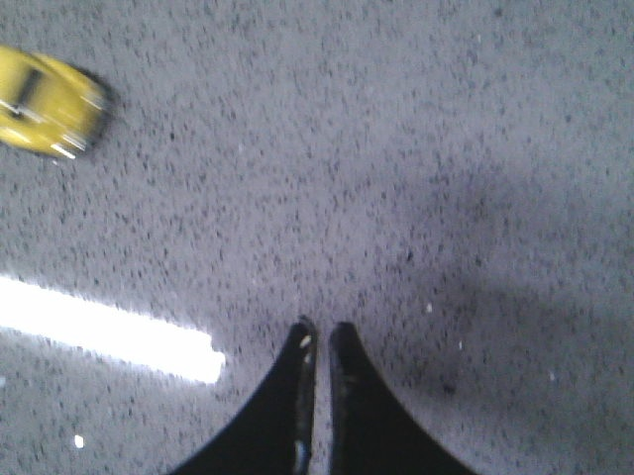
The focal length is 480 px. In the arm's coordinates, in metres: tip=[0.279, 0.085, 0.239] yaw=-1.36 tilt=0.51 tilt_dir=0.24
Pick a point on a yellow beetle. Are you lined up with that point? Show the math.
Yellow beetle: pixel (53, 106)
Spot straight below the gripper: (326, 328)
Offset right in the picture ≈ -0.122 m
Offset up in the picture ≈ 0.106 m
Picture right, in the arm's axes = (cos(yaw), sin(yaw)) = (cos(-1.36), sin(-1.36)) = (0.209, -0.978)
Picture up, in the arm's axes = (-sin(yaw), cos(yaw)) = (0.978, 0.209)
Move = offset right · picture right + offset up · picture up = -0.122 · (0.209, -0.978) + 0.106 · (0.978, 0.209) = (0.078, 0.141) m
New position = tip + move = (0.279, 0.085) + (0.078, 0.141) = (0.357, 0.226) m
Length of the move = √(0.078² + 0.141²) = 0.161 m
Lined up (within 0.02 m)? 0.161 ≥ 0.02, so no
